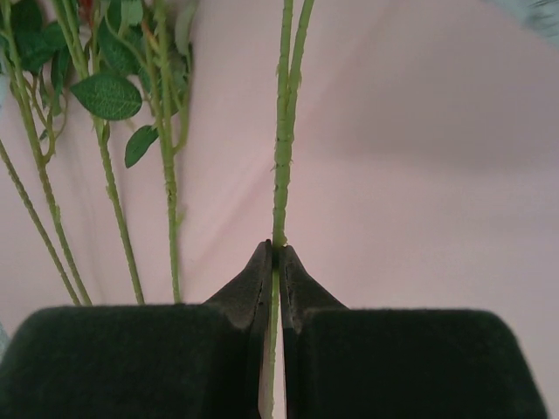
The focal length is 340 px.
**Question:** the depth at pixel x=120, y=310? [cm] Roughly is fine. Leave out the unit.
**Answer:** 3

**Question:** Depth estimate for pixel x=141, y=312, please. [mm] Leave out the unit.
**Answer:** 34

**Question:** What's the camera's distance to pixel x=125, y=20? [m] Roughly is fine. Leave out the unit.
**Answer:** 0.20

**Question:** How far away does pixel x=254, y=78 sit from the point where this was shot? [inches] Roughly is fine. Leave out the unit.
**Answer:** 8

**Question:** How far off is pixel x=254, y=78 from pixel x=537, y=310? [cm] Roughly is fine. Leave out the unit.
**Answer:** 19

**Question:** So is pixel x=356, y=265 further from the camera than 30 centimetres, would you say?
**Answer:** No

